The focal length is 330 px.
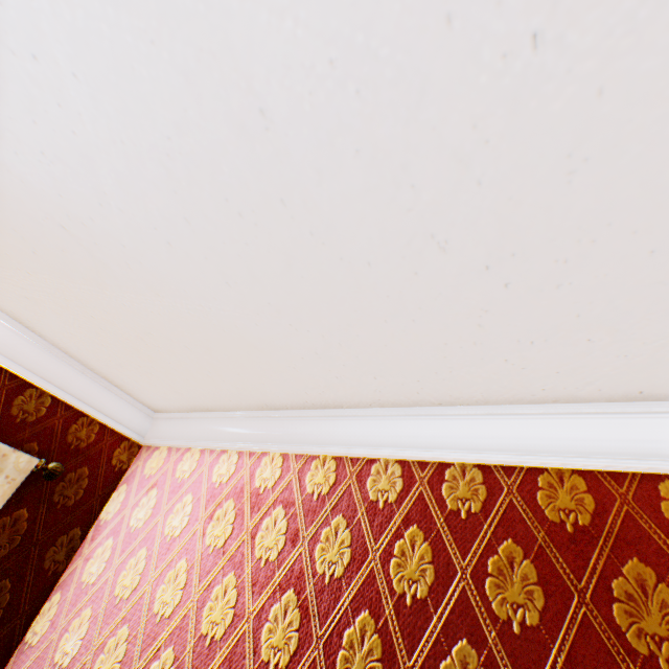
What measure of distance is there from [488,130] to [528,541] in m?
1.35

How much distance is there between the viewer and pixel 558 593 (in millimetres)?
1098

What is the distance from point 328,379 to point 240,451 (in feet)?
3.03

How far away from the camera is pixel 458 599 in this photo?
3.93 ft

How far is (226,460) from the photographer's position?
215cm

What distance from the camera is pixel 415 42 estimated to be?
2.10 feet

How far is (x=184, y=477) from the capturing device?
222 centimetres

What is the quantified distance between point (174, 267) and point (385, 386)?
3.40ft

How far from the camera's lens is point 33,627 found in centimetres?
195

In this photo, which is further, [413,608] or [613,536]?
[413,608]

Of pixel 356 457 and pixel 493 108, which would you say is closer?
pixel 493 108

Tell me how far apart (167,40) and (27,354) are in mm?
2168

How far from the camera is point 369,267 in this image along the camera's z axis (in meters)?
1.07

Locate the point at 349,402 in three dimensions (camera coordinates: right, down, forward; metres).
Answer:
(0.08, 0.36, 1.78)

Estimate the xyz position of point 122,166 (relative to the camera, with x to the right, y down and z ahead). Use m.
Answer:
(-0.64, -0.50, 1.01)

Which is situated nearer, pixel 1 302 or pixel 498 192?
pixel 498 192

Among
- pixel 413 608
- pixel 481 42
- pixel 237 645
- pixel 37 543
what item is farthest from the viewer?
pixel 37 543

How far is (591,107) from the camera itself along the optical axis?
2.14 feet

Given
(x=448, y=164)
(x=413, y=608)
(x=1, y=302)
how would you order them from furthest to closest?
(x=1, y=302) → (x=413, y=608) → (x=448, y=164)

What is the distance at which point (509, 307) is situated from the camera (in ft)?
3.48

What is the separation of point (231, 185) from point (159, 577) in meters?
2.04

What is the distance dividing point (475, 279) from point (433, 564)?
1.10 m

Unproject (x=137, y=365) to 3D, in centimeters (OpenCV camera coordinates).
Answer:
(-121, 19, 206)
